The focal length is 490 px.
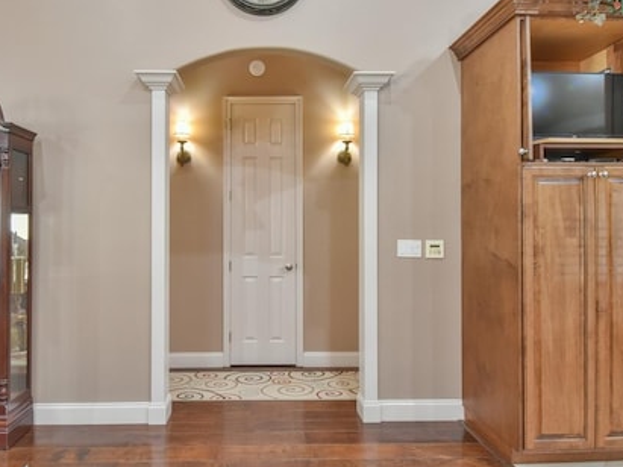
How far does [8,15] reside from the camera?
309 centimetres

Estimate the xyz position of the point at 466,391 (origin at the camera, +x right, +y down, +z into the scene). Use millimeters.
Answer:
(1028, 1069, 3472)

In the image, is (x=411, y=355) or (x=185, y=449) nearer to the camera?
(x=185, y=449)

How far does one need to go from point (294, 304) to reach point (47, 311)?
2.32m

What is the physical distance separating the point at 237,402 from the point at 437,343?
60.5 inches

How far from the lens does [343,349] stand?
483cm

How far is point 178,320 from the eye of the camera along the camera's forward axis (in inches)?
184

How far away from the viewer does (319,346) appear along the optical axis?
482 cm

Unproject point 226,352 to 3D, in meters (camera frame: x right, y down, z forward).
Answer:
(-0.84, 1.16, 4.72)

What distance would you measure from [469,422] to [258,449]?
1.43 metres

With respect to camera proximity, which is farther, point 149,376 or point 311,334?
point 311,334

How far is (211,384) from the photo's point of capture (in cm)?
417

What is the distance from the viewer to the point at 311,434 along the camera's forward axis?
3.18 meters

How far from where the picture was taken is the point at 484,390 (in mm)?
3200

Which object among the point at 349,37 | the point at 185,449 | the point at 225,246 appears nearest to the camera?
the point at 185,449

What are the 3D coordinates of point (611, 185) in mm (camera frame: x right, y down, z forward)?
(1619, -263, 2865)

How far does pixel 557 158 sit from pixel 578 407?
1400mm

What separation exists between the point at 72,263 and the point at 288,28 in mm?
2185

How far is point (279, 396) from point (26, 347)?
1.89m

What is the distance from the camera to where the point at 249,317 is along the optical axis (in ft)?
15.7

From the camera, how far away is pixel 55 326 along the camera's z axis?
10.4 ft

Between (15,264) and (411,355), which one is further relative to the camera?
(411,355)

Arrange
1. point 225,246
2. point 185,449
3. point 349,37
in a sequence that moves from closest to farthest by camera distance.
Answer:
1. point 185,449
2. point 349,37
3. point 225,246
